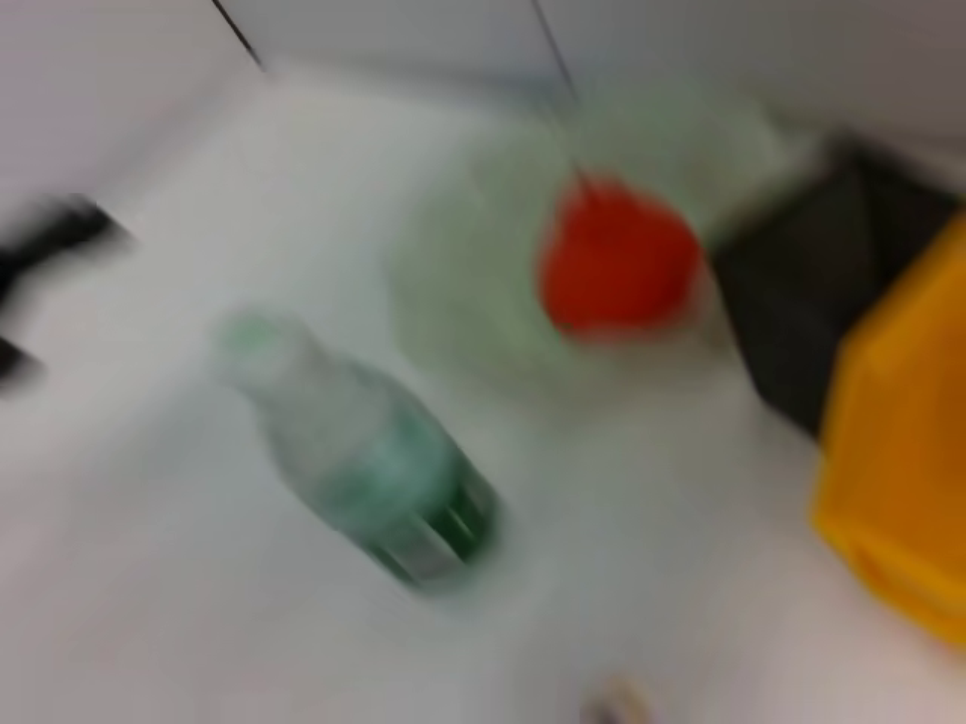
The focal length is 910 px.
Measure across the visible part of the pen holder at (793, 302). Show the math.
True size ≈ 10.1 cm
Opposite edges: (749, 368), (885, 153)
Apparent size = √((885 − 749)² + (368 − 153)²) = 254 px
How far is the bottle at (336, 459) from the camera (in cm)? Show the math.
True size ≈ 5.6 cm
Opposite edges: (303, 501), (398, 382)
Apparent size = √((398 − 303)² + (501 − 382)²) = 152 px
Distance from the camera = focal length × true size / apparent size = 910 × 5.6 / 152 = 33.5 cm
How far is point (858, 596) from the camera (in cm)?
33.9
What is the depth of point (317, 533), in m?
0.459
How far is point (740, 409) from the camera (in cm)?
40.8
